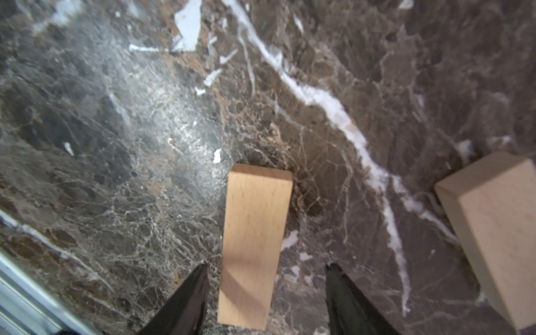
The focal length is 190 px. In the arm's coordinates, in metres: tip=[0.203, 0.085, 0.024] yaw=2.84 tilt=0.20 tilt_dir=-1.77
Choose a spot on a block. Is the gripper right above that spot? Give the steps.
Block: at (256, 232)
Where the gripper would land: (267, 273)
Error right in the picture: about -0.006 m
Error up in the picture: about 0.022 m
Picture right, in the arm's axes = (cos(yaw), sin(yaw)) = (cos(2.84), sin(2.84)) = (-0.955, 0.297)
Picture up, in the arm's axes = (-sin(yaw), cos(yaw)) = (-0.297, -0.955)
Move = error right * picture right + error up * picture up = -0.006 * (-0.955, 0.297) + 0.022 * (-0.297, -0.955) = (-0.001, -0.023) m
Target = tip + move = (0.203, 0.085) + (-0.001, -0.023) = (0.202, 0.062) m
Length of the move = sqrt((-0.001)^2 + (-0.023)^2) = 0.023 m
Lined up (within 0.02 m)? 0.023 >= 0.02, so no
